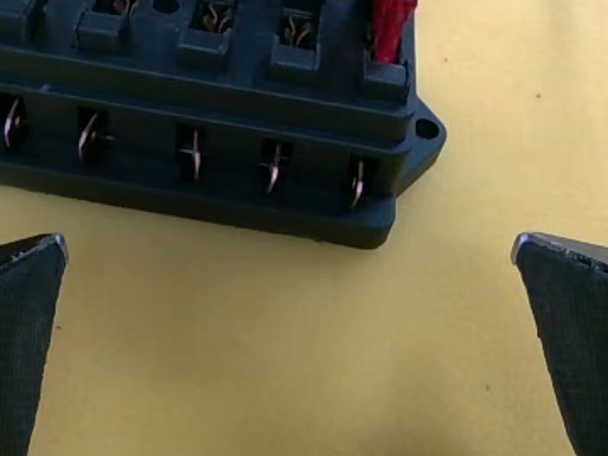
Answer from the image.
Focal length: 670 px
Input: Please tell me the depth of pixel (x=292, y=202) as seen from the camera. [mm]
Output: Approximately 123 mm.
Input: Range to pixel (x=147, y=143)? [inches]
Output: Approximately 4.7 in.
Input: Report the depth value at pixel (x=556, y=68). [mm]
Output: Approximately 166 mm.
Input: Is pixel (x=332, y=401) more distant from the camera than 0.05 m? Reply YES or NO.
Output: YES.
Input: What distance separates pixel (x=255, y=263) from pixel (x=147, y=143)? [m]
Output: Approximately 0.030 m.
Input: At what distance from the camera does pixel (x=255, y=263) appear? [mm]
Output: Approximately 126 mm.
